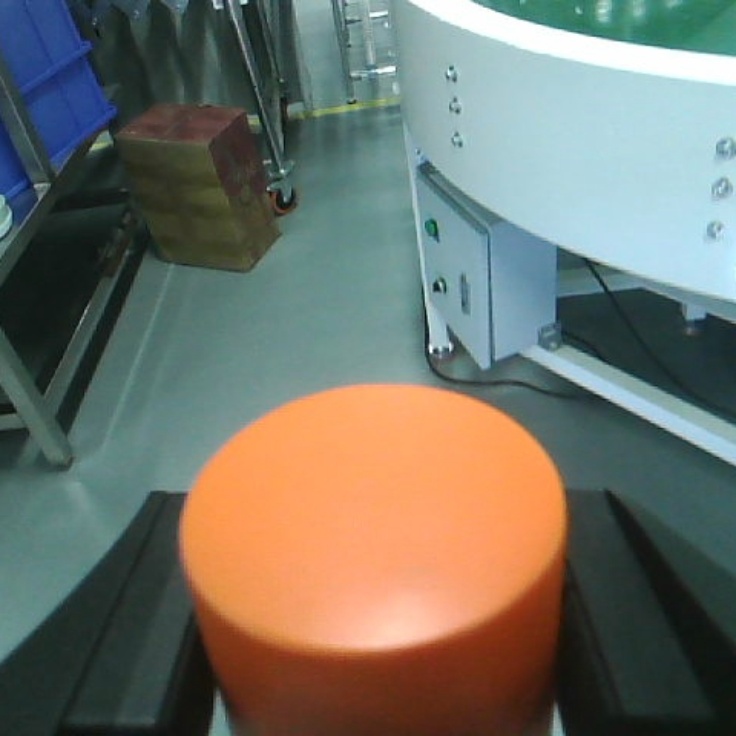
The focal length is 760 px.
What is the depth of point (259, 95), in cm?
206.0
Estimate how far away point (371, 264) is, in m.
2.000
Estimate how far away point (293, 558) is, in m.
0.080
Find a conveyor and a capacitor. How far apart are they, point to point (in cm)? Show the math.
Conveyor: at (634, 137), depth ≈ 74.5 cm
Capacitor: at (374, 535), depth ≈ 8.0 cm
Difference in the image plane ≈ 32.8 cm
Depth difference = 74.5 - 8.0 = 66.5 cm
Distance = sqrt(difference in the image plane^2 + depth difference^2) = sqrt(32.8^2 + 66.5^2) = 74.1 cm
